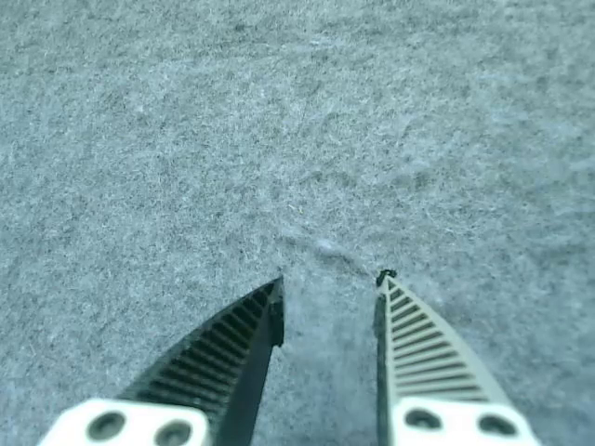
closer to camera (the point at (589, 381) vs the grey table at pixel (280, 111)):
The point at (589, 381)
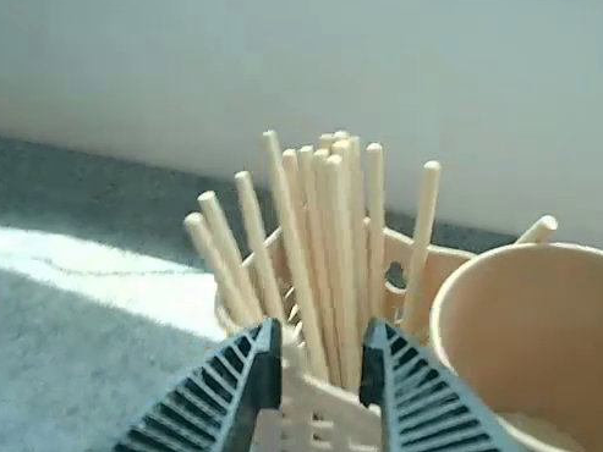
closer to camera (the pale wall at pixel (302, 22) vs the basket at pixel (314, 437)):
The basket
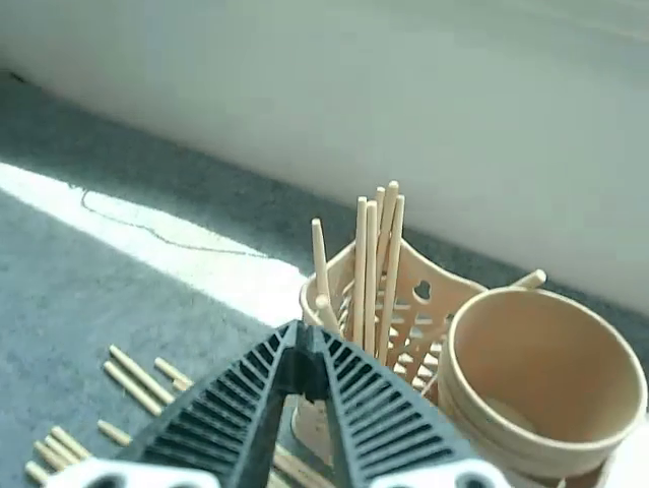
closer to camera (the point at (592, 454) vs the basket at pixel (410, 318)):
The point at (592, 454)
